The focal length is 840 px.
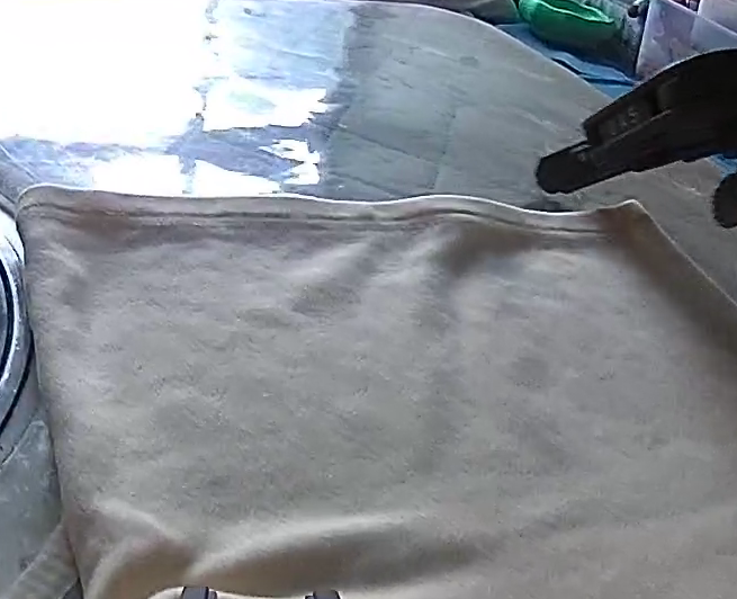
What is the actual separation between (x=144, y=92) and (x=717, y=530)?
32.7cm

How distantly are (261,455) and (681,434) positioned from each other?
146 millimetres

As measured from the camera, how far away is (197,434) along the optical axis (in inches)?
8.32

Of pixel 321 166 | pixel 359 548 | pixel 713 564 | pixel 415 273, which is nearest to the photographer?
pixel 359 548

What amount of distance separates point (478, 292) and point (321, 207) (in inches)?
2.66

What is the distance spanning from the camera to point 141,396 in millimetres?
217

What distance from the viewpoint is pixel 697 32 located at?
6.355ft

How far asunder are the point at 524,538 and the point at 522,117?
0.37 m

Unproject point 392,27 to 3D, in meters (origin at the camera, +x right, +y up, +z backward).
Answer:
(0.022, 0.213, -0.636)

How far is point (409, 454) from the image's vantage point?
22.6 cm

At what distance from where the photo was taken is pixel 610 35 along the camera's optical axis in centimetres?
216.2

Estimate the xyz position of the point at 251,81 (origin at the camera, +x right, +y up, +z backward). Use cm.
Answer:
(-6.2, 12.1, -45.1)

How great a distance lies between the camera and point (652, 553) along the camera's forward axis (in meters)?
0.22

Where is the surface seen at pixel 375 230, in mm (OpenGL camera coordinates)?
(3, 26, -321)

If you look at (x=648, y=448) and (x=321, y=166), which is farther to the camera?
(x=321, y=166)

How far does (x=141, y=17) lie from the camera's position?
1.695 feet

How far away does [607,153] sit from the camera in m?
0.32

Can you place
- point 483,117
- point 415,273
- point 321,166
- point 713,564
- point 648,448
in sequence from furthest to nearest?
point 483,117
point 321,166
point 415,273
point 648,448
point 713,564

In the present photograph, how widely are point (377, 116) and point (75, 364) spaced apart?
0.27m

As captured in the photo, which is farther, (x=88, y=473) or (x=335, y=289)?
(x=335, y=289)

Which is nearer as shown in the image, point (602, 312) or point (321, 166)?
point (602, 312)

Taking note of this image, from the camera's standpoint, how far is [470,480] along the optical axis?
8.69 inches

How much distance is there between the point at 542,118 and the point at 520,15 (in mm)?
1844
